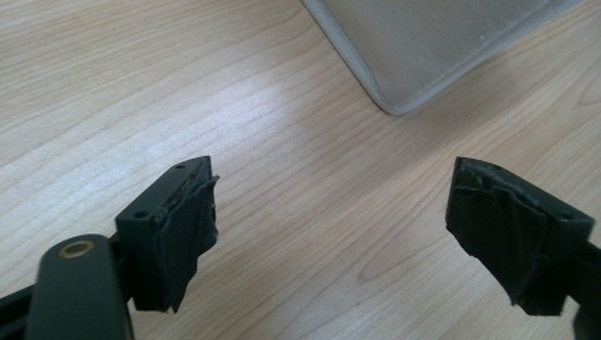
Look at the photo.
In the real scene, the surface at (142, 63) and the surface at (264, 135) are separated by 6.3cm, point to point.
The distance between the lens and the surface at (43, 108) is 12.4cm.
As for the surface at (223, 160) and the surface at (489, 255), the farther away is the surface at (223, 160).
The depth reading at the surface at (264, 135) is 14.5cm.
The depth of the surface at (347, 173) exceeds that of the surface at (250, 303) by 2.1cm.
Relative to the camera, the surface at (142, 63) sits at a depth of 13.7cm.
